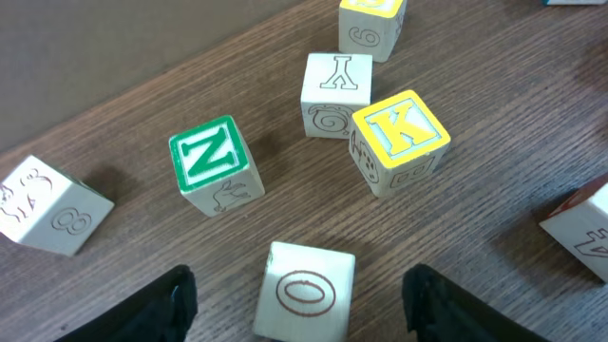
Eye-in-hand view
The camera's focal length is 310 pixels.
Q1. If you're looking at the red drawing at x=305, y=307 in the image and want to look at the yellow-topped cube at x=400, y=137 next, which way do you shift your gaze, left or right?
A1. right

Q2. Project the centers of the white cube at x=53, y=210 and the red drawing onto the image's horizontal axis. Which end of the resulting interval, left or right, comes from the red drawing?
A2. right

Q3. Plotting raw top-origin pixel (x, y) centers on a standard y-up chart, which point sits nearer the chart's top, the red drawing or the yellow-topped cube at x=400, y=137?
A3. the red drawing

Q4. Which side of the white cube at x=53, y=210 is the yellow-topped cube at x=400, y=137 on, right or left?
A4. right

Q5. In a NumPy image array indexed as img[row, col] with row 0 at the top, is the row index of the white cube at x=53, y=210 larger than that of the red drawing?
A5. no

